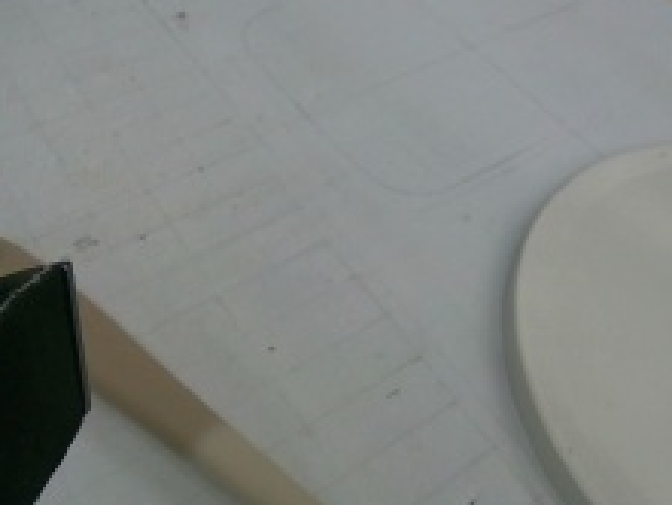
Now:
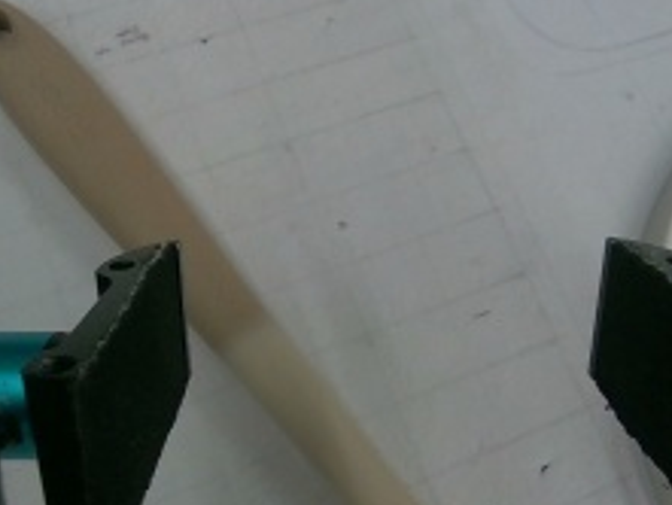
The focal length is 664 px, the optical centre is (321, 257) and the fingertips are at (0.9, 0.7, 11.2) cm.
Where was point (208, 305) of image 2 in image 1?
[168, 419]
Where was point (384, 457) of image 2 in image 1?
out of view
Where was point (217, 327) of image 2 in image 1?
[179, 435]
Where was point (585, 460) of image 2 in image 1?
[503, 490]
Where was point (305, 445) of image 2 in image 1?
out of view
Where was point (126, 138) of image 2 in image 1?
[91, 310]
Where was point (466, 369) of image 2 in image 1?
[391, 438]
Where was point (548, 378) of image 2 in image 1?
[458, 432]
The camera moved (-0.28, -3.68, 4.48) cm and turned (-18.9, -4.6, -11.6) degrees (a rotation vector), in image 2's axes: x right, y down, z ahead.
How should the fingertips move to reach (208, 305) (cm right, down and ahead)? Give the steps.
In image 1: (168, 419)
Lens distortion: small
Without the rotation = (168, 419) rotated by (18.9, 4.6, 11.6) degrees = (219, 170)
Shift in y = 170 − 305 = -135 px
Pixels from centre = 170 − 257 = -87 px
Depth = (focal length × move down − pixels from centre × move ahead) ÷ shift = (664 × (-3.68) − (-87) × 4.48) ÷ (-135) = (-2443.52 − (-389.76)) ÷ (-135) = -2053.76 ÷ (-135) = 15.2 cm
Right of the camera = (x − centre x) × depth ÷ focal length = (208 − 321) × 15.2 ÷ 664 = -2.6 cm
Down from the camera = (y − centre y) × depth ÷ focal length = (305 − 257) × 15.2 ÷ 664 = 1.1 cm
Offset = (right, down, depth) − fingertips = (-2.6, 1.1, 15.2) − (0.9, 0.7, 11.2) = (-3.5, 0.4, 4.0) cm
Is that point where the fingertips would close? no
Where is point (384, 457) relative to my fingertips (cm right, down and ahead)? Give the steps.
In image 1: out of view, so can't triangulate
Estimated depth ≈ 16.2 cm
Right of the camera = (x − centre x) × depth ÷ focal length = (384 − 321) × 16.2 ÷ 664 = 1.5 cm
Down from the camera = (y − centre y) × depth ÷ focal length = (457 − 257) × 16.2 ÷ 664 = 4.9 cm
Offset = (right, down, depth) − fingertips = (1.5, 4.9, 16.2) − (0.9, 0.7, 11.2) = (0.6, 4.2, 5.0) cm
Is that point where the fingertips would close? no
